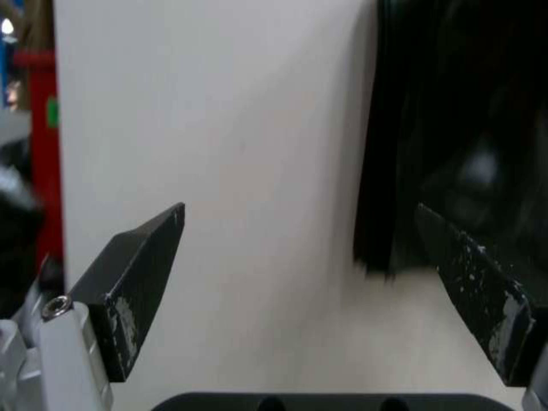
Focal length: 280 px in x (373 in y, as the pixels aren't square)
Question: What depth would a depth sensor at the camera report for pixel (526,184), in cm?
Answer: About 34.8 centimetres.

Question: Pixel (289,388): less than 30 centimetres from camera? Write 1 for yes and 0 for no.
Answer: 0

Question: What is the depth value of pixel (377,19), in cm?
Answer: About 37.1 centimetres.

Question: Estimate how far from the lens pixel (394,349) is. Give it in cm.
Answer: About 45.5 centimetres.

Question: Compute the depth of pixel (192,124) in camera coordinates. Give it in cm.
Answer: About 40.1 centimetres.

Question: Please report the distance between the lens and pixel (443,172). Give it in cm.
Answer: About 35.4 centimetres.

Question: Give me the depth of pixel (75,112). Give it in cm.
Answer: About 40.1 centimetres.

